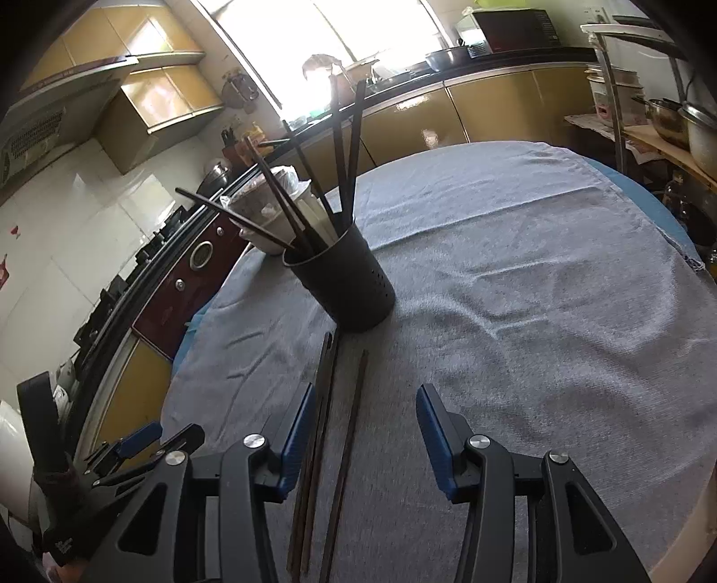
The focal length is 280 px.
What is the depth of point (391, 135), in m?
0.957
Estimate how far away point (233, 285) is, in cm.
57.1
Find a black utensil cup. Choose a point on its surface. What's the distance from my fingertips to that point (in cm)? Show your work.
Where the fingertips would meet: pixel (365, 392), depth ≈ 12.9 cm
Black utensil cup: pixel (344, 278), depth ≈ 24.0 cm
Ahead = object depth − fingertip depth = 24.0 − 12.9 = 11.1 cm
Right of the fingertips ≈ -1.7 cm
Down from the fingertips ≈ -7.0 cm
Distance = √(ahead² + right² + down²) = √(11.1² + (-1.7)² + (-7.0)²) = 13.2 cm
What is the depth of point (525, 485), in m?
0.061
